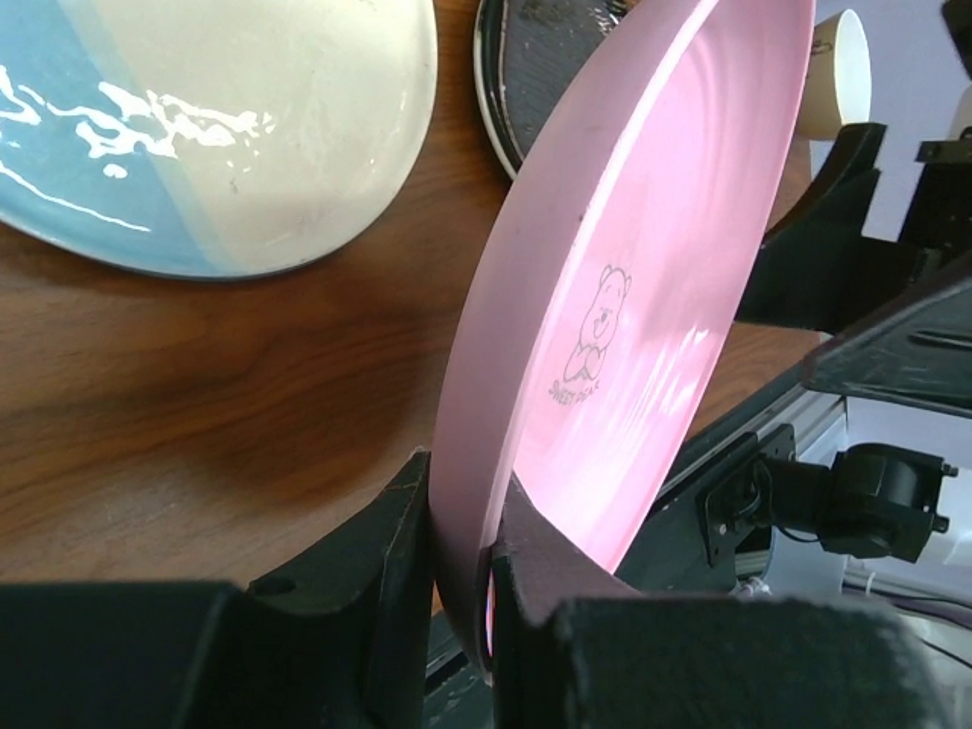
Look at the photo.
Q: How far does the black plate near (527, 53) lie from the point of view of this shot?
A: 30.5cm
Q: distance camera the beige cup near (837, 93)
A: 53.4cm
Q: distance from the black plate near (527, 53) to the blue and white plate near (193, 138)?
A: 18.2cm
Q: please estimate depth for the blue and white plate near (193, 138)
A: 19.6cm
